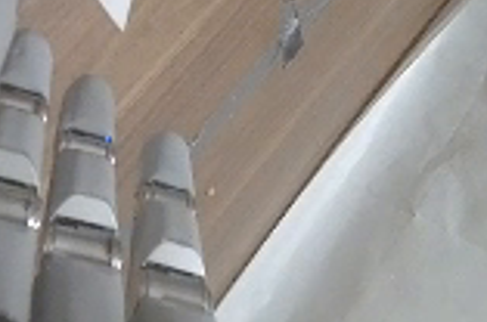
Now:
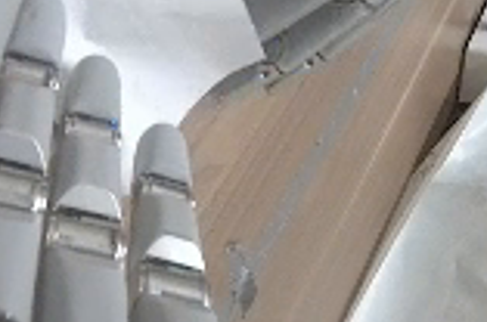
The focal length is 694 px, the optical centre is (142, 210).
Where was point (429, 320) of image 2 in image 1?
[446, 121]
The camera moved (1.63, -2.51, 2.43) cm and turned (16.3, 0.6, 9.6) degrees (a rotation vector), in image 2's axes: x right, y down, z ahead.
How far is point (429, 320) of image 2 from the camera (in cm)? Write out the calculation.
Match in image 1: (446, 121)
Lens distortion: small, but non-square pixels can throw off triangulation
Depth: about 54.4 cm
